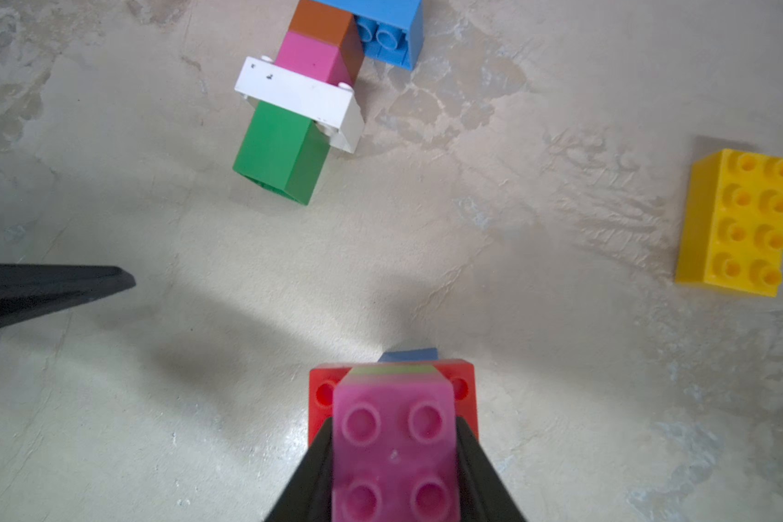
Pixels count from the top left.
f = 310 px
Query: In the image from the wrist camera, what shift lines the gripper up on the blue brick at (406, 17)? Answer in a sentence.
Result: To face the blue brick at (406, 17) head-on, the hand should translate 4 millimetres right and 123 millimetres up.
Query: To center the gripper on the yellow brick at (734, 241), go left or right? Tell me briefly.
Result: The yellow brick at (734, 241) lies to the gripper's right.
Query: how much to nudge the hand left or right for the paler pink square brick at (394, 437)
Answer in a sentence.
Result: To be in line with the paler pink square brick at (394, 437), the fingertips should slide 1 millimetre left.
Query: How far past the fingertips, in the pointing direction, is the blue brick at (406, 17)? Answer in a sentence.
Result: The approach-axis offset between the TCP and the blue brick at (406, 17) is 138 millimetres.
